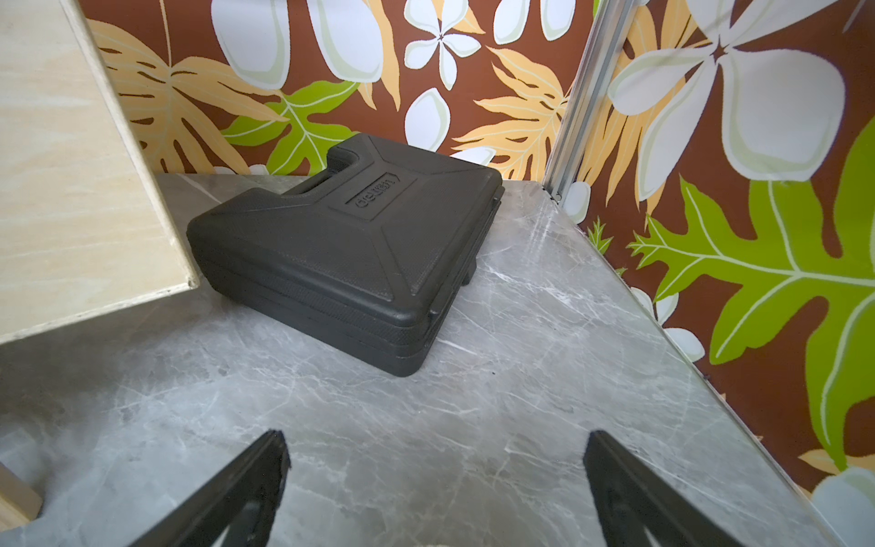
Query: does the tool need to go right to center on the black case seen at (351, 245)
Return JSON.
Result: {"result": false}
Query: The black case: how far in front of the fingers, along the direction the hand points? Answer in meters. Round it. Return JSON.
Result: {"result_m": 0.14}
